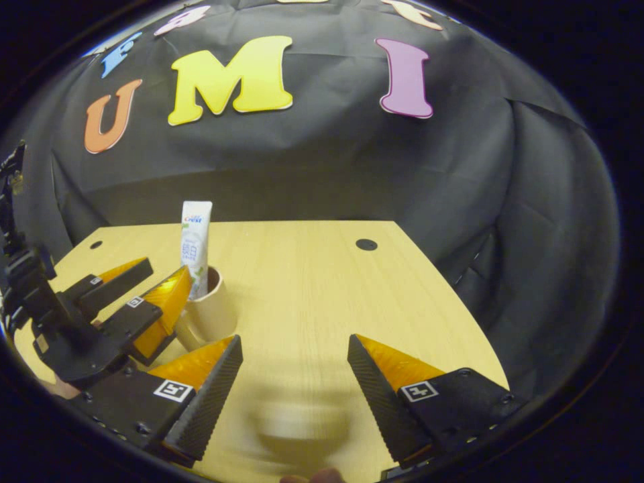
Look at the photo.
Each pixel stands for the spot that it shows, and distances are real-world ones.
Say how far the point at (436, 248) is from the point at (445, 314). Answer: 15.8in
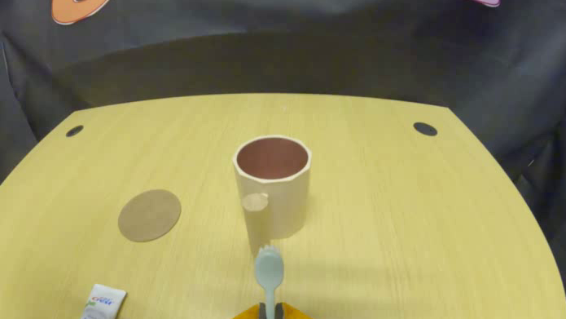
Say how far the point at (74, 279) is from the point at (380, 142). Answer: 21.4in
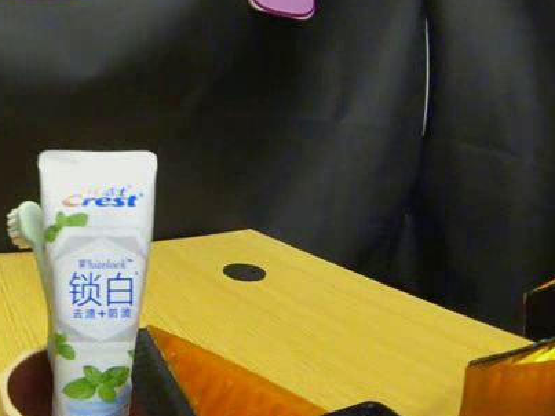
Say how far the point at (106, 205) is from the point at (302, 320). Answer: 13.0in
